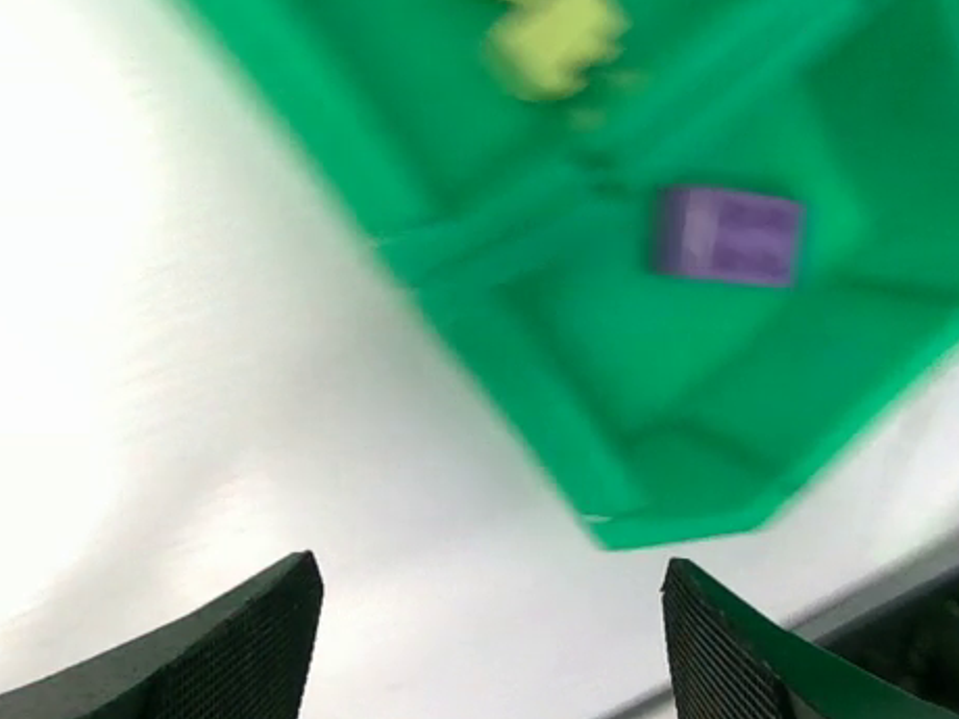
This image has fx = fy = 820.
- forward fingertip travel left to the purple lego near column 726, row 236: 16.6 cm.
- the purple lego near column 726, row 236 left/right from fingers: Right 7.6 cm.
